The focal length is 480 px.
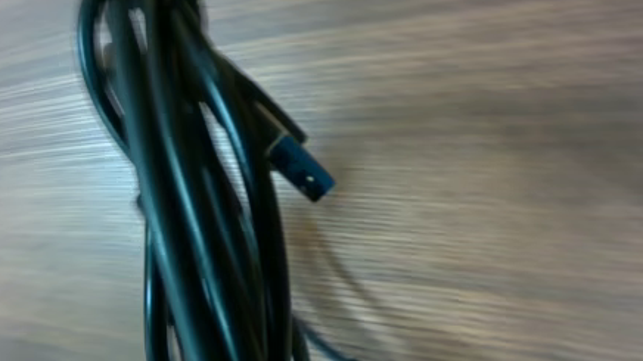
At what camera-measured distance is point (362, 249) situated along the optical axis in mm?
186

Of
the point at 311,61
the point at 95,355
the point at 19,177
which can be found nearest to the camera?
the point at 311,61

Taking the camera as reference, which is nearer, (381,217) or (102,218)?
(381,217)

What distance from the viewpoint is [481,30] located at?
181 millimetres

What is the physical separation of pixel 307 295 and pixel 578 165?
105mm

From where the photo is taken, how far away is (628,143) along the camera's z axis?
0.526ft

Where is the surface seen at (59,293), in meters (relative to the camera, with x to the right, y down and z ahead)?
(-0.143, 0.062, 0.243)

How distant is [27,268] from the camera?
0.26 metres

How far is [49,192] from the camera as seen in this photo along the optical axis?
10.04 inches

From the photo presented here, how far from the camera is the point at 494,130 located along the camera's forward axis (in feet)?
0.57

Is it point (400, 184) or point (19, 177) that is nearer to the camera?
point (400, 184)

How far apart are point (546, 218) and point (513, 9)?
0.07 m

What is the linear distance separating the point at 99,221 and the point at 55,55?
0.349 feet

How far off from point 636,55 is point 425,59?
64mm

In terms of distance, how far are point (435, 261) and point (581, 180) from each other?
53 mm

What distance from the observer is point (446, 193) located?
7.00 inches

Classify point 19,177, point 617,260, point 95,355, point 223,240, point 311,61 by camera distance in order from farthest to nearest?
point 19,177 → point 95,355 → point 311,61 → point 617,260 → point 223,240

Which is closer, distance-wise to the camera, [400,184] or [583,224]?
[583,224]

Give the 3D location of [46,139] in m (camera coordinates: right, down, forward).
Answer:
(-0.159, -0.024, 0.261)

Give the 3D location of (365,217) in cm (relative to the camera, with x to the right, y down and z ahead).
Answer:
(1.6, 1.4, 18.7)

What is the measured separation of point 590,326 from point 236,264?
5.34 inches

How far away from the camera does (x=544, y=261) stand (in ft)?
0.54

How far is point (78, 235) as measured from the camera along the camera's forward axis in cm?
24.2
